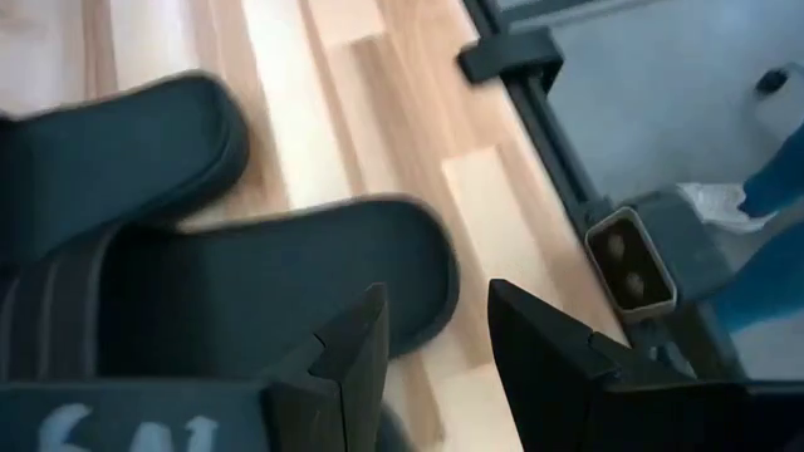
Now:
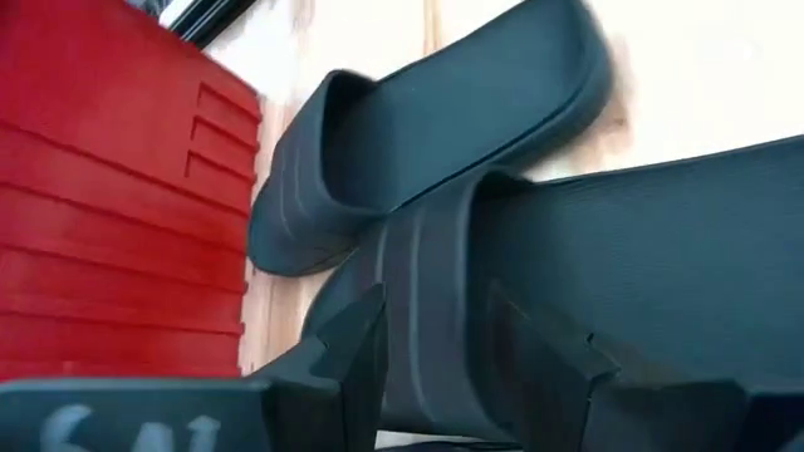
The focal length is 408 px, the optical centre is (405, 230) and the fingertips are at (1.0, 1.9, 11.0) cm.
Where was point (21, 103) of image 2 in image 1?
out of view
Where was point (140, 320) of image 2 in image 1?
out of view
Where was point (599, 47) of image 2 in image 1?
[234, 125]
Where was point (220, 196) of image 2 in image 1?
out of view
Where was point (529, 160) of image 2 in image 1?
[187, 209]
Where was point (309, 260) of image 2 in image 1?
out of view
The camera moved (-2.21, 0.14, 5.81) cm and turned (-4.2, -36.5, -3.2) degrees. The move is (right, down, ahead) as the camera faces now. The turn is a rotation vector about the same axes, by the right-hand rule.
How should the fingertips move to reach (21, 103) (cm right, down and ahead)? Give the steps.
Match in image 1: out of view, so can't triangulate
Depth by eye ~ 21.7 cm
Right of the camera ~ -20.6 cm
Down from the camera ~ -6.9 cm
Offset = (right, down, depth) - fingertips = (-20.6, -6.9, 21.7) - (1.0, 1.9, 11.0) = (-21.6, -8.8, 10.7) cm
If I closed now, would that point be between the fingertips? no
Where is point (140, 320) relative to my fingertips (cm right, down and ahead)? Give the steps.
Match in image 1: out of view, so can't triangulate
Depth by eye ~ 24.1 cm
Right of the camera ~ -15.8 cm
Down from the camera ~ 5.4 cm
Offset = (right, down, depth) - fingertips = (-15.8, 5.4, 24.1) - (1.0, 1.9, 11.0) = (-16.8, 3.5, 13.1) cm
If I closed now, would that point be between the fingertips? no
